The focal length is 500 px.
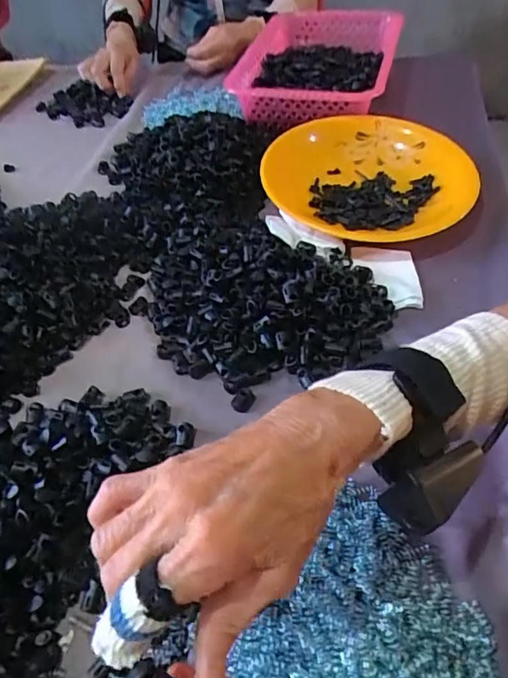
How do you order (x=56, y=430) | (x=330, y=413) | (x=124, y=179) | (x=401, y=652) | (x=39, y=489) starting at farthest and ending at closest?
(x=124, y=179) → (x=56, y=430) → (x=39, y=489) → (x=401, y=652) → (x=330, y=413)

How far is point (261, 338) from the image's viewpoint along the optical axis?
1.492ft

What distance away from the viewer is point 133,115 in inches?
31.40

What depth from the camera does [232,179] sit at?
620 millimetres

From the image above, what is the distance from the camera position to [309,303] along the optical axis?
0.46 m

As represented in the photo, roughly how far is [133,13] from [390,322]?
0.83 metres

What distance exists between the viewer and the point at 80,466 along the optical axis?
38.9 centimetres

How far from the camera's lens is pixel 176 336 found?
1.581ft

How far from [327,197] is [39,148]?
1.517 ft

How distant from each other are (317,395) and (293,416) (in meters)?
0.02

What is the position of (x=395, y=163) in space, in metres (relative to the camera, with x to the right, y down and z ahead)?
(0.183, -0.227, 0.645)

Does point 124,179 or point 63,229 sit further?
point 124,179

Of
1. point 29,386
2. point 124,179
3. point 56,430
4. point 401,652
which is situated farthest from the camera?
point 124,179

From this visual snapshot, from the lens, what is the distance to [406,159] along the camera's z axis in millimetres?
643

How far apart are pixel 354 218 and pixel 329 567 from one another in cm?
38.3

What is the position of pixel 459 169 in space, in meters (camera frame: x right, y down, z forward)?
(0.243, -0.200, 0.590)

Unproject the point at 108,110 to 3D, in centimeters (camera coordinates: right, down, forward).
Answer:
(-24.0, -37.7, 82.6)

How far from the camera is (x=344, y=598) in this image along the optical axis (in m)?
0.31

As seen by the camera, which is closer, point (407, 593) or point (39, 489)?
point (407, 593)

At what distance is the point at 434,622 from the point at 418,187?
477mm

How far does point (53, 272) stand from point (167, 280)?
0.383 feet

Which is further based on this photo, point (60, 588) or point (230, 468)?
point (60, 588)

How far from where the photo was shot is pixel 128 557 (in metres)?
0.21
